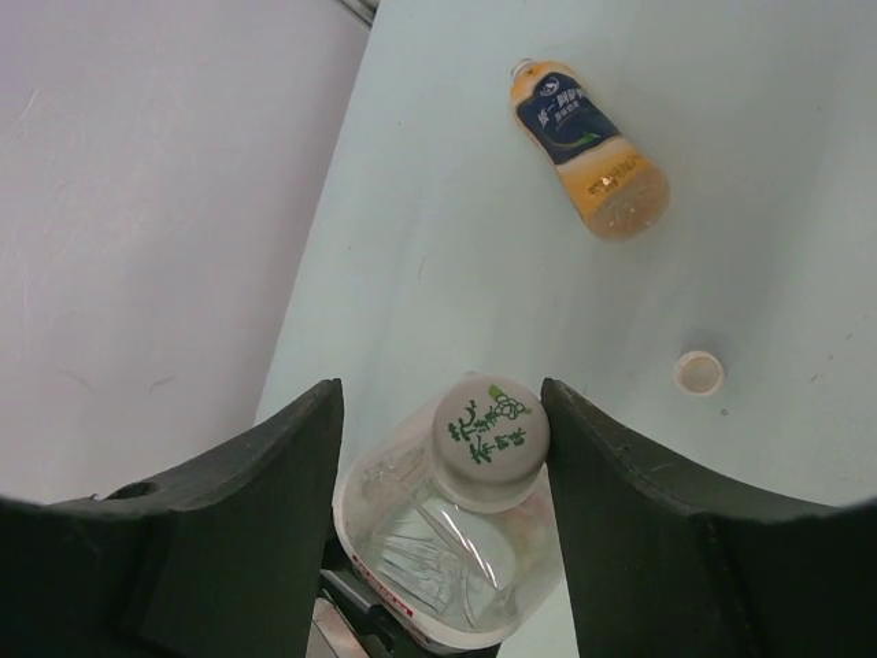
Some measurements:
(1) If this photo were flipped top-to-bottom, on which side of centre would the bottle at x=620, y=192 be: left or right?
Solution: Right.
(2) If the camera fired its flash, would the bottle at x=620, y=192 catch more of that light than the cap at x=491, y=432?
Solution: No.
